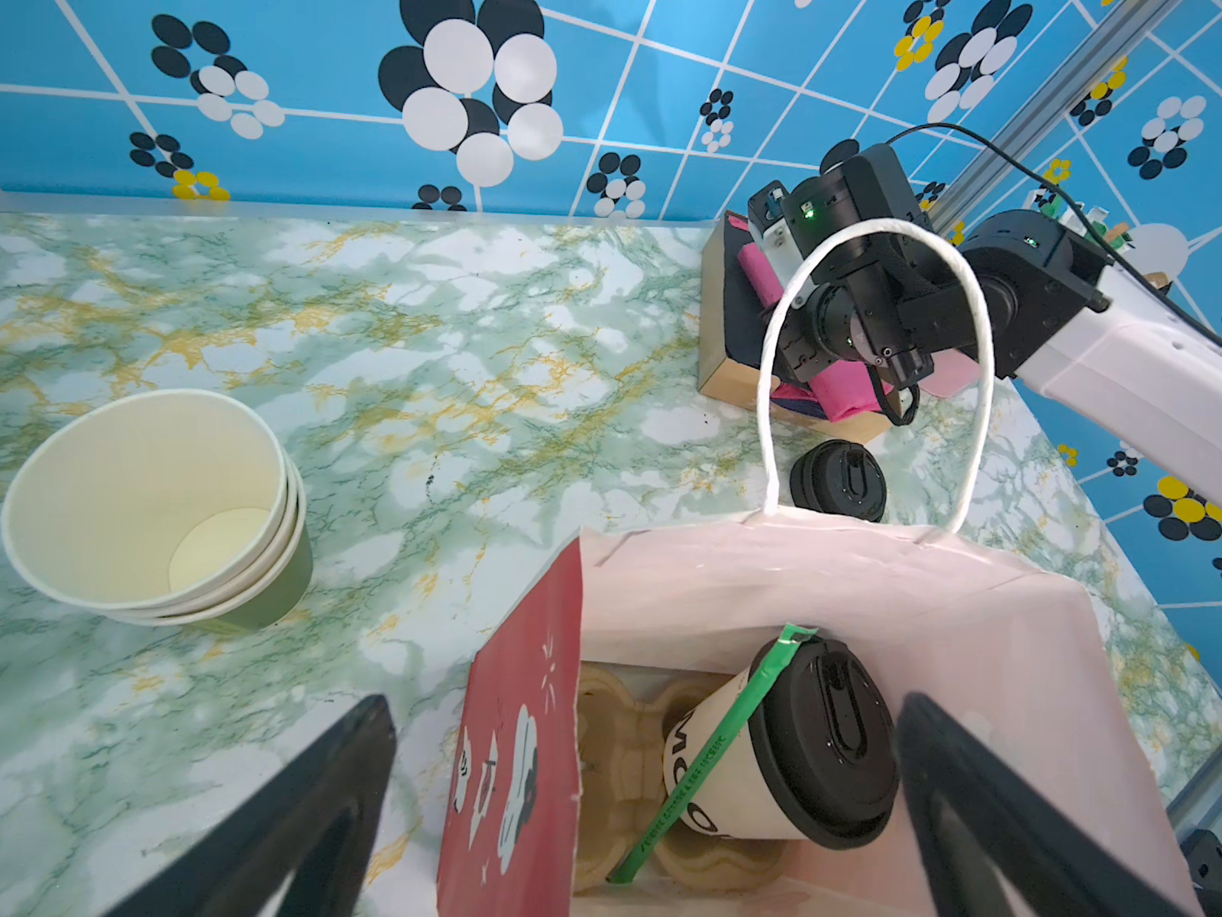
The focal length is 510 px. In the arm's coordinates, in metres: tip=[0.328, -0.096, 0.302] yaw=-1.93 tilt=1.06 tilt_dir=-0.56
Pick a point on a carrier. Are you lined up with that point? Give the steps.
Carrier: pixel (622, 755)
Spot straight below the gripper: (481, 759)
Gap right in the picture: about 0.080 m
Gap up in the picture: about 0.001 m
Picture right, in the arm's axes = (cos(yaw), sin(yaw)) = (cos(-1.93), sin(-1.93)) = (-0.352, -0.936)
Picture up, in the arm's axes = (-sin(yaw), cos(yaw)) = (0.936, -0.352)
Move = gap right * picture right + gap up * picture up = 0.080 * (-0.352, -0.936) + 0.001 * (0.936, -0.352) = (-0.027, -0.075) m
Goal = tip + move = (0.328, -0.096) + (-0.027, -0.075) = (0.301, -0.171) m
Distance to move = sqrt((-0.027)^2 + (-0.075)^2) = 0.080 m
Lined up (within 0.02 m)? 0.080 >= 0.02, so no
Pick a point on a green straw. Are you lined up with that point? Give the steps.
Green straw: pixel (713, 752)
Spot straight below the gripper: (481, 759)
Gap right in the picture: about 0.095 m
Gap up in the picture: about 0.000 m
Picture right, in the arm's axes = (cos(yaw), sin(yaw)) = (cos(-1.93), sin(-1.93)) = (-0.352, -0.936)
Picture up, in the arm's axes = (-sin(yaw), cos(yaw)) = (0.936, -0.352)
Move = gap right * picture right + gap up * picture up = 0.095 * (-0.352, -0.936) + 0.000 * (0.936, -0.352) = (-0.033, -0.089) m
Goal = tip + move = (0.328, -0.096) + (-0.033, -0.089) = (0.295, -0.185) m
Distance to move = sqrt((-0.033)^2 + (-0.089)^2) = 0.095 m
Lined up (within 0.02 m)? 0.095 >= 0.02, so no
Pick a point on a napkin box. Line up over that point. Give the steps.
Napkin box: pixel (726, 373)
Spot straight below the gripper: (481, 759)
Gap right in the picture: about 0.175 m
Gap up in the picture: about 0.291 m
Picture right, in the arm's axes = (cos(yaw), sin(yaw)) = (cos(-1.93), sin(-1.93)) = (-0.352, -0.936)
Picture up, in the arm's axes = (-sin(yaw), cos(yaw)) = (0.936, -0.352)
Move = gap right * picture right + gap up * picture up = 0.175 * (-0.352, -0.936) + 0.291 * (0.936, -0.352) = (0.211, -0.266) m
Goal = tip + move = (0.328, -0.096) + (0.211, -0.266) = (0.539, -0.362) m
Distance to move = sqrt(0.211^2 + (-0.266)^2) = 0.340 m
Lined up already (within 0.02 m)? 0.340 >= 0.02, so no
